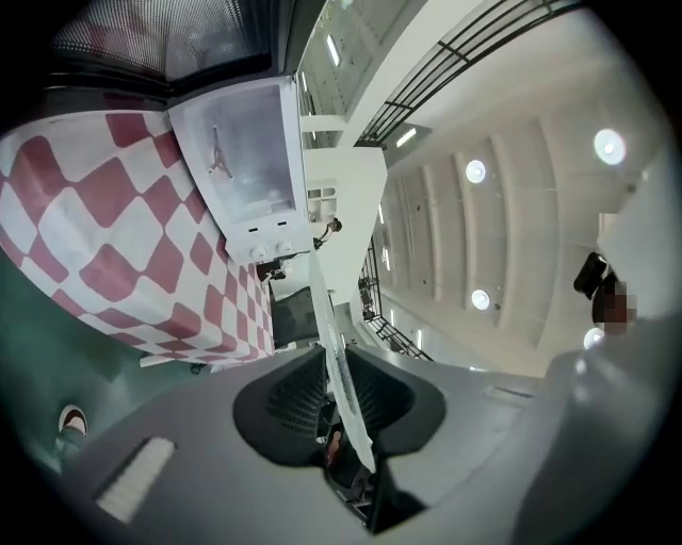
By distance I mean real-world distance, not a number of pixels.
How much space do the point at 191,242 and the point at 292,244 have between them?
0.241 metres

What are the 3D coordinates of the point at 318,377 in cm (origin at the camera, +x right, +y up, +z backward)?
(-1.4, -7.2, -9.7)

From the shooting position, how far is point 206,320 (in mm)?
255

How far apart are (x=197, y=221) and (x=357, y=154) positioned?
3947 mm

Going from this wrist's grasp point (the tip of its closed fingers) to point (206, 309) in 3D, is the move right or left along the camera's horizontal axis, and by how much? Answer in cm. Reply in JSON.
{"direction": "left", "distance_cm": 27.6}

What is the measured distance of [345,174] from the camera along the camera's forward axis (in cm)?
310.6

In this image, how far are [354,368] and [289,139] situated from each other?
36.6 centimetres

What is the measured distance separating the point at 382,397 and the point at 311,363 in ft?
0.150

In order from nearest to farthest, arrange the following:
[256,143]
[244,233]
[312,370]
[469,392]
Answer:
[469,392]
[312,370]
[256,143]
[244,233]

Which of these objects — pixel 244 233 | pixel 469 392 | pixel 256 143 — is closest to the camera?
pixel 469 392

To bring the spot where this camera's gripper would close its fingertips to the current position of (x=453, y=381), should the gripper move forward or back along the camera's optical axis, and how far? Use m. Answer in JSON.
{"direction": "back", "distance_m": 0.056}

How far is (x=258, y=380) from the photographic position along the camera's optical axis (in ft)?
0.201

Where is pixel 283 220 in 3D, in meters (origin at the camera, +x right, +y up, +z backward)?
(-0.142, 0.130, -0.393)

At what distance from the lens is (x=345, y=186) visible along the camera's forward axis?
3.139 metres

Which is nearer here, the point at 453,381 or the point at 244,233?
the point at 453,381

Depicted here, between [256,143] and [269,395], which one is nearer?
[269,395]

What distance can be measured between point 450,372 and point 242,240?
0.470 m

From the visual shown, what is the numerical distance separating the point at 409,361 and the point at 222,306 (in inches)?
16.01

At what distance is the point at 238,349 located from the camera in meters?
0.352

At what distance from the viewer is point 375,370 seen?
78mm

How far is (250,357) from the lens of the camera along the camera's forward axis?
421mm

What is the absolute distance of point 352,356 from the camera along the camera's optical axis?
99mm

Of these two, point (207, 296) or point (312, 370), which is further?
point (207, 296)

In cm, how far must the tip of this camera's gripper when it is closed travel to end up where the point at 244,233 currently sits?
39.9

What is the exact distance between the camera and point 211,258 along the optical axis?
31.2 cm

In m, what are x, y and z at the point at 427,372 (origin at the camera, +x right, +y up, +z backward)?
(0.043, -0.050, -0.065)

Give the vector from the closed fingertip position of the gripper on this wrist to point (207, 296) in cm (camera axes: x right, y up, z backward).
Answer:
(-28.4, 0.0, -16.9)
